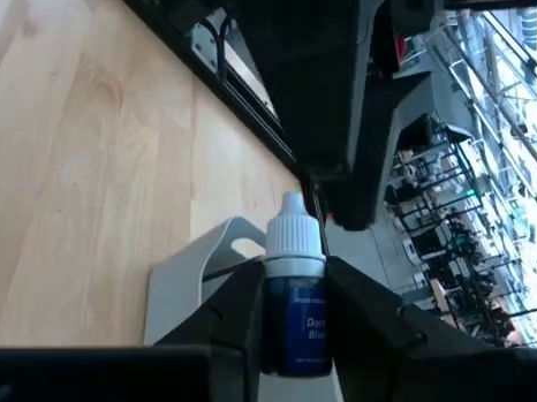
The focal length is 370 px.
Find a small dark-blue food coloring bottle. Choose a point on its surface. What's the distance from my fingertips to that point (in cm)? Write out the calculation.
Where the fingertips would meet: at (292, 270), depth ≈ 10.9 cm
Small dark-blue food coloring bottle: at (295, 315), depth ≈ 8.6 cm
Forward = object depth − fingertip depth = 8.6 − 10.9 = -2.3 cm
Right of the fingertips ≈ -0.2 cm
Down from the fingertips ≈ 0.6 cm
Distance = √(forward² + right² + down²) = √((-2.3)² + (-0.2)² + 0.6²) = 2.4 cm
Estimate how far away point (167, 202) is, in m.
0.339
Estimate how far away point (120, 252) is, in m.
0.269
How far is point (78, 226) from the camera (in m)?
0.248
